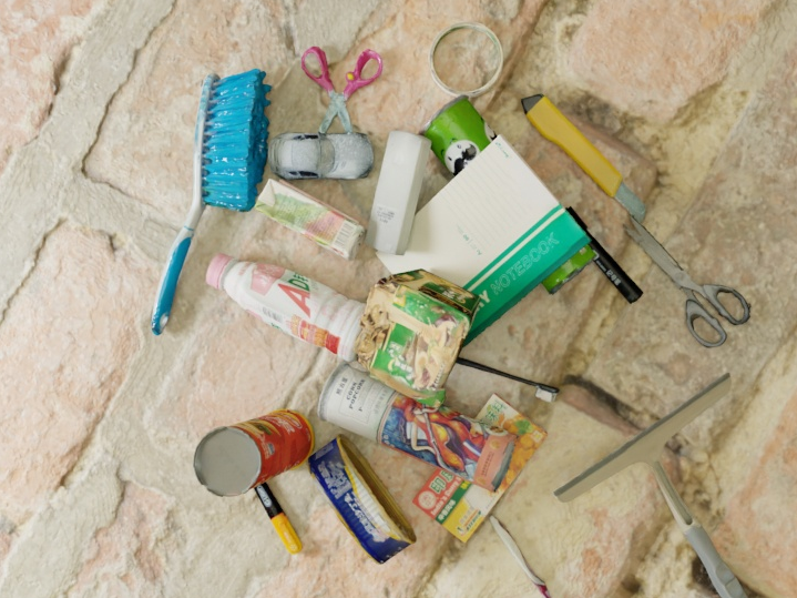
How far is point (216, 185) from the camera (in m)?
1.140
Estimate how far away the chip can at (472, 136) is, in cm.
113.3
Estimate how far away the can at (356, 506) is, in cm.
114.0
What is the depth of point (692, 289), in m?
1.136
